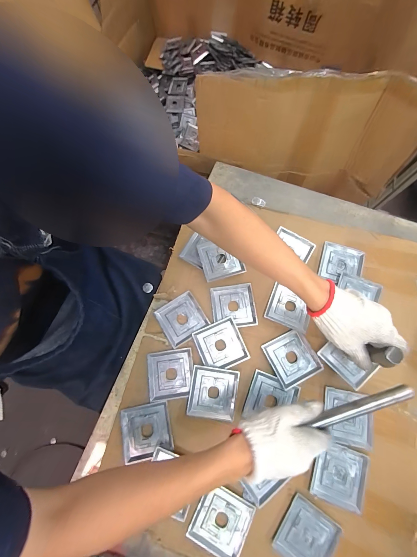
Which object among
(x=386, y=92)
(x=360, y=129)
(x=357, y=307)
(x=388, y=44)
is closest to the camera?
(x=357, y=307)

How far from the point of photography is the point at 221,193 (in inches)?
12.55

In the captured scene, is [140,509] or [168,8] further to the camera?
[168,8]

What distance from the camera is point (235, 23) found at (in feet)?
3.567

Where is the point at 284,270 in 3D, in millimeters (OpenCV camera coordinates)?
(110, -12, 333)

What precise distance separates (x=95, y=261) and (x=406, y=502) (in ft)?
2.372

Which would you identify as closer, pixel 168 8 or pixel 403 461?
pixel 403 461

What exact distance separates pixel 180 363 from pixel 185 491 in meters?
0.207

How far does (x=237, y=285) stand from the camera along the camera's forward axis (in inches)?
19.86

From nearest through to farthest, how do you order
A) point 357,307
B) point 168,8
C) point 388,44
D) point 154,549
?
point 357,307 → point 154,549 → point 388,44 → point 168,8

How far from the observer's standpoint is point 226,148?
672 millimetres

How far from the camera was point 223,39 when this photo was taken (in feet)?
3.739

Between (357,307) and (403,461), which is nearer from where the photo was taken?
(357,307)

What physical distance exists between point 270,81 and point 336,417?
65.2cm

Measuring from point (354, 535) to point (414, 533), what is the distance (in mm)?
102

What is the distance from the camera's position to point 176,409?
43.9 cm

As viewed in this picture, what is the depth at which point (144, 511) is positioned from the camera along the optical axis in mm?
264

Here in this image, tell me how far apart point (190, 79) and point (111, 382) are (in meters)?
1.388

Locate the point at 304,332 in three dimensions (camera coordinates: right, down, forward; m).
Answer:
(0.197, 0.110, 0.474)

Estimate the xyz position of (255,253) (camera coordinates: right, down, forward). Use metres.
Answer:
(0.068, -0.035, 0.330)

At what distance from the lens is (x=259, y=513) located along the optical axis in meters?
0.401

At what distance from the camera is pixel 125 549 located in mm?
386

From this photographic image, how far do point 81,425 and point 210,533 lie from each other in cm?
95.4
